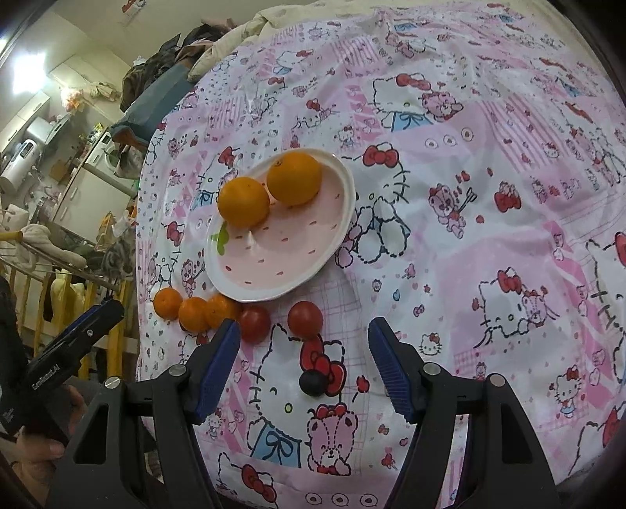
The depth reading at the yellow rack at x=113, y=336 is 109 cm.
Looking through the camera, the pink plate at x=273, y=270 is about 26 cm away.
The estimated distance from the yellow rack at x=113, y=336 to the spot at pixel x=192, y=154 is 134 cm.
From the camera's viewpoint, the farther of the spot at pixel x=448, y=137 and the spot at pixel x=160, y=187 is the spot at pixel x=160, y=187.
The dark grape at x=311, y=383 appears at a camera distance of 18 cm.
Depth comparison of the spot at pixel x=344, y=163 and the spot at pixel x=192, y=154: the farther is the spot at pixel x=192, y=154.
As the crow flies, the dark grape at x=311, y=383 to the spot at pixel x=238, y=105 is 54 cm.
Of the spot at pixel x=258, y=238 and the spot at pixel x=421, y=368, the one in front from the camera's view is the spot at pixel x=421, y=368.
